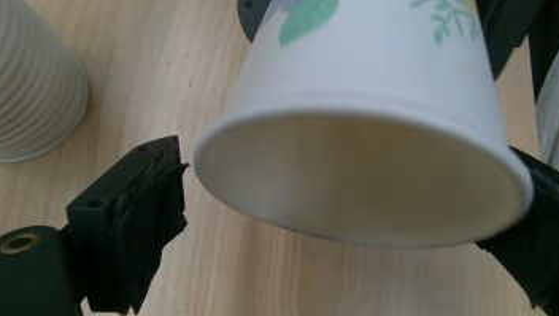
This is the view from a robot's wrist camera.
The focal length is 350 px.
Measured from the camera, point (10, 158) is 16.9 centimeters away.
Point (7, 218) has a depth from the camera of 16.9 centimeters.
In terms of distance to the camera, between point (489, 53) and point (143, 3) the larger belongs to point (143, 3).
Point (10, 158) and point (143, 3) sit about 11.0 centimeters from each other.
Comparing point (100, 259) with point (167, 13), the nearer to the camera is point (100, 259).
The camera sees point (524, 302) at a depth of 18.0 centimeters.
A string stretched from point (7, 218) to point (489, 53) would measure 21.3 centimeters.
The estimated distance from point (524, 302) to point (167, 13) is 25.5 centimeters.
